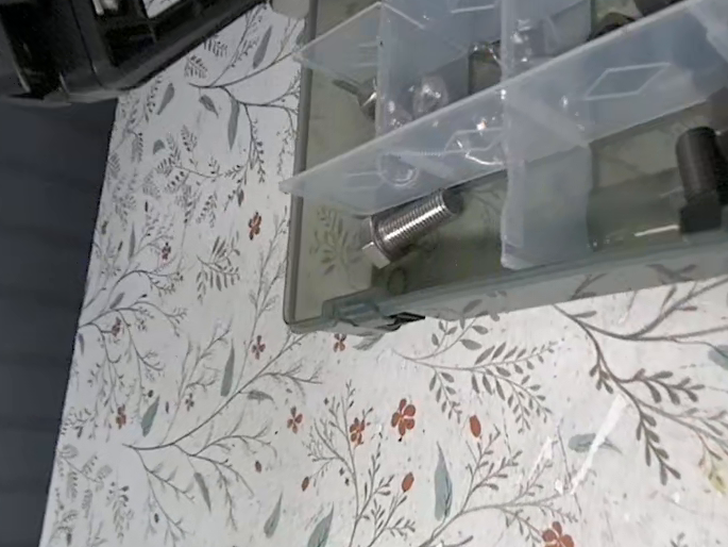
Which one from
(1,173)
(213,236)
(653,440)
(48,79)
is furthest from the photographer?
(1,173)

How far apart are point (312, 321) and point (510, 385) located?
9.5cm

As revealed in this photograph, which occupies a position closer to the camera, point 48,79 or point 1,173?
point 48,79

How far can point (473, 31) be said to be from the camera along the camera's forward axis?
33.4cm

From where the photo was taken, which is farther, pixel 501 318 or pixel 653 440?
pixel 501 318

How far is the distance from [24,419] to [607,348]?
0.660m

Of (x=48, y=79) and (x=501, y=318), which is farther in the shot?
(x=501, y=318)

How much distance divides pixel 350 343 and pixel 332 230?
0.060 m

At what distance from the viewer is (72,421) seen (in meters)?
0.683

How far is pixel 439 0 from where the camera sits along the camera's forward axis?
1.041 ft

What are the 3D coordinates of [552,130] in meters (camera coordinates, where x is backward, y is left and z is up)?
(-0.267, -0.073, 0.051)

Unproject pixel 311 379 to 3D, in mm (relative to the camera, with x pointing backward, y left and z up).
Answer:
(-418, 25, -56)

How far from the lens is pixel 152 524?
0.535m

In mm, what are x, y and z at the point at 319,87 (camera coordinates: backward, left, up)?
(-390, 19, 90)

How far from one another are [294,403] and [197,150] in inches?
9.58

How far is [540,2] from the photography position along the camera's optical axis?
0.275 meters

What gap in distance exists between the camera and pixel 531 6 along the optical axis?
0.270 metres

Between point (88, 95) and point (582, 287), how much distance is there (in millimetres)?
166

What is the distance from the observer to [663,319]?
249 millimetres

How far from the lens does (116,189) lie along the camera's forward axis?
706 mm

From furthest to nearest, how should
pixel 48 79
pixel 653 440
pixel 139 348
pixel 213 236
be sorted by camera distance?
1. pixel 139 348
2. pixel 213 236
3. pixel 653 440
4. pixel 48 79

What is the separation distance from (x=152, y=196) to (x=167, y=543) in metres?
0.263

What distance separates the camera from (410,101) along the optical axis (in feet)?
1.069
